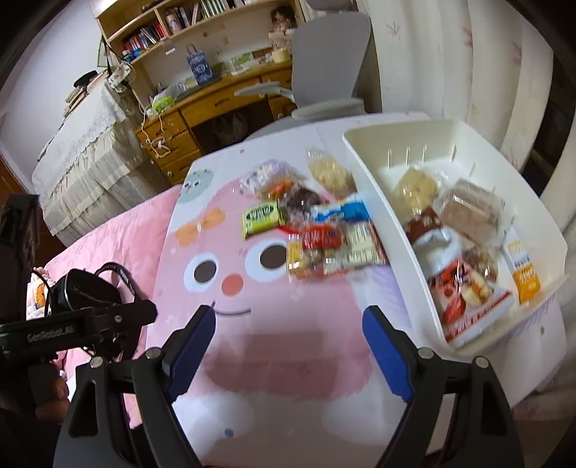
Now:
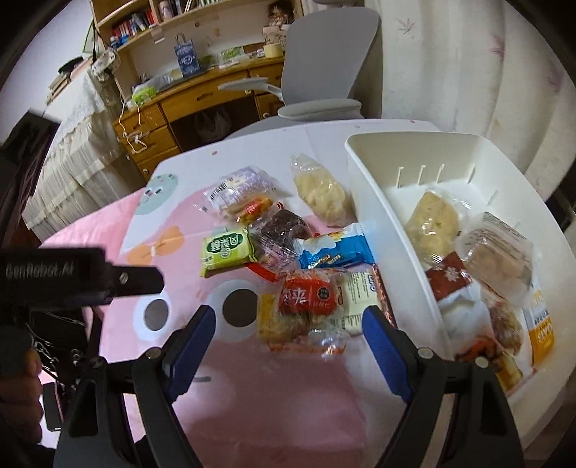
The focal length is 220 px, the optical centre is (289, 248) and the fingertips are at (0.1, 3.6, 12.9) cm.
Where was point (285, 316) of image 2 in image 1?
[307, 253]
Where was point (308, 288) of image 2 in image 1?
[321, 232]
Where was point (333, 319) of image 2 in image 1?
[341, 254]
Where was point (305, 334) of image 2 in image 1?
[321, 263]
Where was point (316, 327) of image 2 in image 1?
[328, 257]
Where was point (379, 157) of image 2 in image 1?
[371, 145]
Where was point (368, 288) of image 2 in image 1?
[365, 234]
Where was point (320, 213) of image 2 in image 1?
[329, 188]
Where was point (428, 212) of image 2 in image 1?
[410, 182]
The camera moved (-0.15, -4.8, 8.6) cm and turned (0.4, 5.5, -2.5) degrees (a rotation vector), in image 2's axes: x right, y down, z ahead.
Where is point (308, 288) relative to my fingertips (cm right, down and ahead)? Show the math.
Match in image 1: (321, 232)
Lens distortion: small
With the camera's turn undone = (321, 232) rotated by (-0.4, -5.5, 2.5) degrees = (300, 235)
Disparity in y = 235 − 288 = -53 px
Pixels from centre = 235 − 248 = -13 px
Depth = (focal length × move down − pixels from centre × move ahead) / disparity = (220 × (-4.8) − (-13) × 8.6) / (-53) = (-1056 − (-111.8)) / (-53) = -944.2 / (-53) = 17.8 cm
Right of the camera = (x − centre x) × depth / focal length = (308 − 289) × 17.8 / 220 = 1.5 cm
Down from the camera = (y − centre y) × depth / focal length = (288 − 248) × 17.8 / 220 = 3.2 cm
From the fingertips = (right, down, depth) − fingertips = (1.5, 3.2, 17.8) − (0.1, 3.6, 12.9) = (1.4, -0.4, 4.9) cm
Between the fingers? no
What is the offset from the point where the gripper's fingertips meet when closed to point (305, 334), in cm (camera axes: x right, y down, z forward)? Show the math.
Match in image 1: (321, 263)
Lens distortion: small
With the camera's turn undone = (321, 263) rotated by (-0.4, -5.5, 2.5) degrees = (299, 265)
Disparity in y = 265 − 334 = -69 px
Pixels from centre = 265 − 248 = 17 px
Depth = (focal length × move down − pixels from centre × move ahead) / disparity = (220 × (-4.8) − 17 × 8.6) / (-69) = (-1056 − 146.2) / (-69) = -1202.2 / (-69) = 17.4 cm
Right of the camera ≈ 1.4 cm
Down from the camera ≈ 7.3 cm
From the fingertips = (right, down, depth) − fingertips = (1.4, 7.3, 17.4) − (0.1, 3.6, 12.9) = (1.3, 3.7, 4.5) cm
Between the fingers? no
